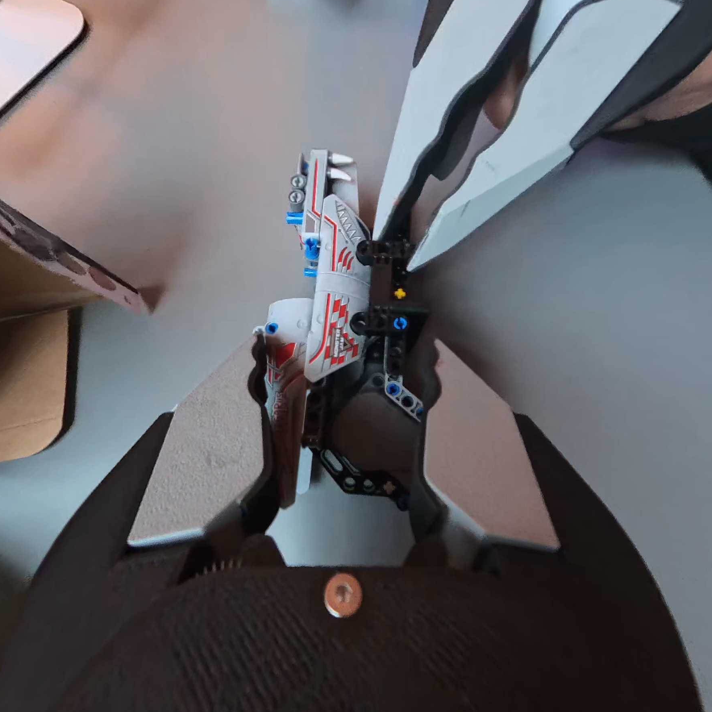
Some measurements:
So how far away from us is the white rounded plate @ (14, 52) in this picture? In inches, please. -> 10.1in.
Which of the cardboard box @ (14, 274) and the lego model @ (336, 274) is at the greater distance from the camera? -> The cardboard box.
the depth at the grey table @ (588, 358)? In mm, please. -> 184mm.
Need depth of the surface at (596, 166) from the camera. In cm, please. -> 22.1cm.
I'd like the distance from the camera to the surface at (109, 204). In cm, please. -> 21.8cm.
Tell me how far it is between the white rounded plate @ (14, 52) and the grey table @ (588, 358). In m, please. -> 0.469m.
